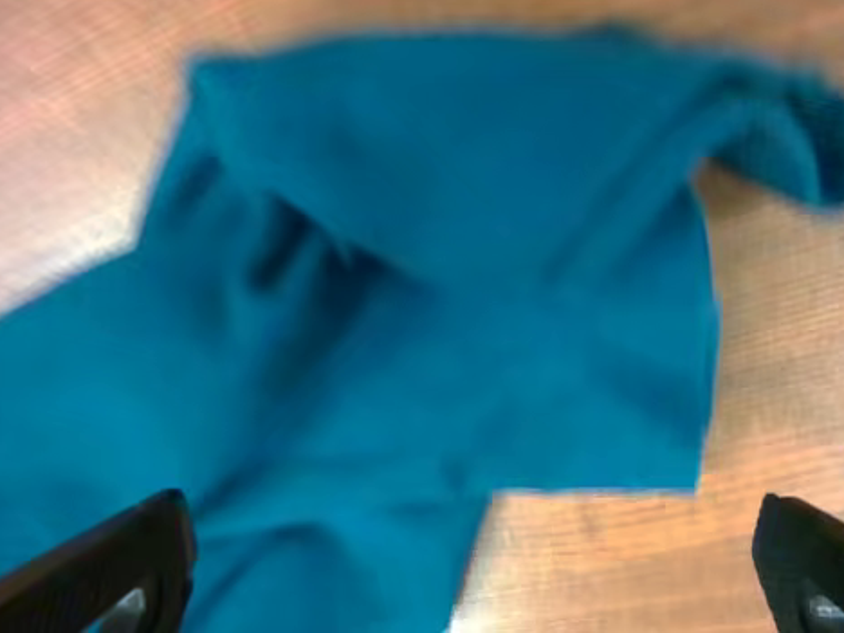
Query: The blue garment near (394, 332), relative to the gripper: left side or right side?
Result: Left
Query: Would moving the gripper 6 inches in its pointing direction leave it still before the blue garment? Write 1 for yes and 0 for no.
Result: 0
